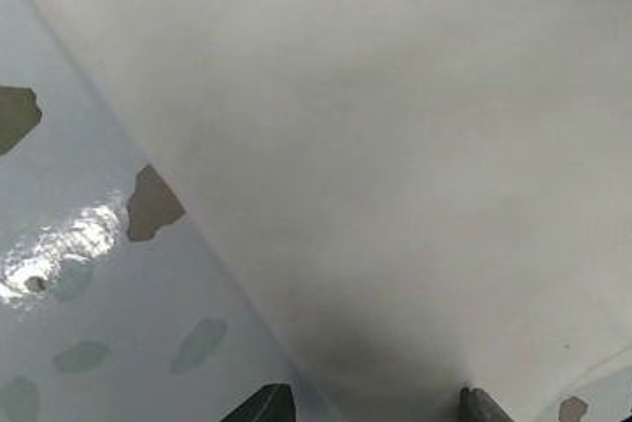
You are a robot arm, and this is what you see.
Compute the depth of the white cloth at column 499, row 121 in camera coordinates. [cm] around 14 centimetres
